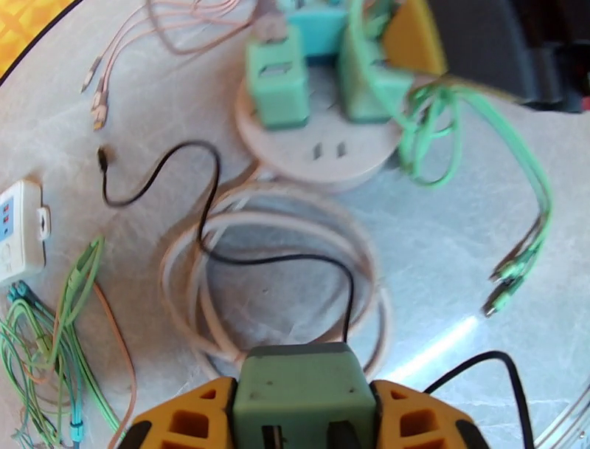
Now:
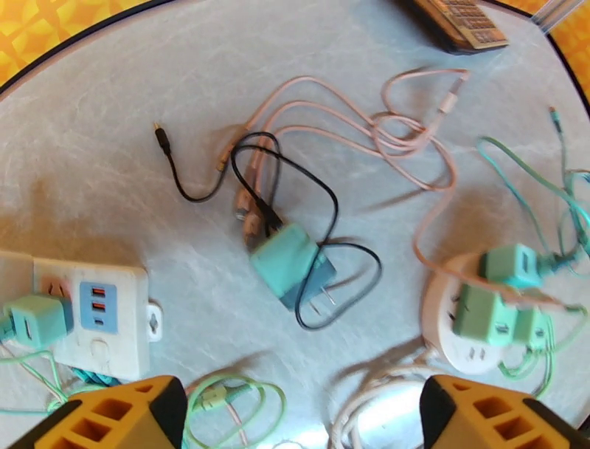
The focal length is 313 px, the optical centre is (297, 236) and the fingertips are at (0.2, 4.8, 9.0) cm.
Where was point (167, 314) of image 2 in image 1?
[52, 213]
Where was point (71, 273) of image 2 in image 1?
out of view
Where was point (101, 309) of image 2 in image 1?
[7, 220]
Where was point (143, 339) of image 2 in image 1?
[33, 236]
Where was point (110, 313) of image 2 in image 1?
[10, 219]
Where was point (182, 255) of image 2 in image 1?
[60, 162]
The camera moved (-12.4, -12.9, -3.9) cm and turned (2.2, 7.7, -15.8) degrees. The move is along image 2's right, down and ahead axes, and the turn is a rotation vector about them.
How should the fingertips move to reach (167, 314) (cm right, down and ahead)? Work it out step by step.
In image 1: (52, 213)
Lens distortion: too large to triangulate
Depth: about 20.9 cm
Right of the camera: about -9.6 cm
Down from the camera: about 5.7 cm
Offset = (right, down, depth) - fingertips = (-9.6, 5.7, 20.9) - (0.2, 4.8, 9.0) = (-9.8, 0.9, 11.9) cm
Between the fingers? no
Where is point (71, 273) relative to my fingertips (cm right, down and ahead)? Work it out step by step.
In image 1: out of view, so can't triangulate
Depth: about 17.2 cm
Right of the camera: about -16.0 cm
Down from the camera: about 2.6 cm
Offset = (right, down, depth) - fingertips = (-16.0, 2.6, 17.2) - (0.2, 4.8, 9.0) = (-16.2, -2.2, 8.2) cm
Between the fingers? no
